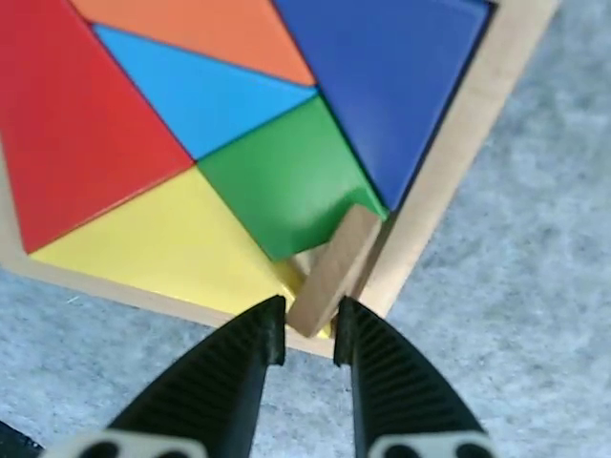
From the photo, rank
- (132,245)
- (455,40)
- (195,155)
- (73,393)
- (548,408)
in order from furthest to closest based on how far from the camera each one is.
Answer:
(73,393) > (548,408) > (132,245) > (195,155) > (455,40)

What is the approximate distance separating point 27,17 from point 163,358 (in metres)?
0.12

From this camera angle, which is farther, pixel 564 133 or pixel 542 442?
pixel 542 442

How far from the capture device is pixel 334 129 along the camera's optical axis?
9.7cm

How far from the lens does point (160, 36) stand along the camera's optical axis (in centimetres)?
9.0

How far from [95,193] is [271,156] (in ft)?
0.16

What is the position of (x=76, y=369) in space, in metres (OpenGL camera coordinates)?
(-0.102, -0.060, -0.183)

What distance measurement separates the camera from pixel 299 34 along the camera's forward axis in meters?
0.09

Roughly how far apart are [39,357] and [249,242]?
12.7 cm

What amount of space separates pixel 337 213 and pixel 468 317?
59mm

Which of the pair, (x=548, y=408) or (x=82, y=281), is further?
(x=548, y=408)

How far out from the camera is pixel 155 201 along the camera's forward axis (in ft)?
0.38

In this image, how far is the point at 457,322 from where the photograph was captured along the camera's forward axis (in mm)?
138

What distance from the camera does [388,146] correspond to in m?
0.10

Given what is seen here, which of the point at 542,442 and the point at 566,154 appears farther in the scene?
the point at 542,442

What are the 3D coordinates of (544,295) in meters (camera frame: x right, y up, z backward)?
(0.067, -0.019, -0.128)

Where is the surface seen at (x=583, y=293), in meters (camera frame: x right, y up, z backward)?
(0.077, -0.019, -0.125)

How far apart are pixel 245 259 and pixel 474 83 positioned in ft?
0.24

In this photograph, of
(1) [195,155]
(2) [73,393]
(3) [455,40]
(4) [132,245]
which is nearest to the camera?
(3) [455,40]

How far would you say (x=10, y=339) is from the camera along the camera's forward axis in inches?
6.95

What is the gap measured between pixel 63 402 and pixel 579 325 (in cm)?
21.5

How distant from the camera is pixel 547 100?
9.6 cm

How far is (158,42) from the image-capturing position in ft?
0.30
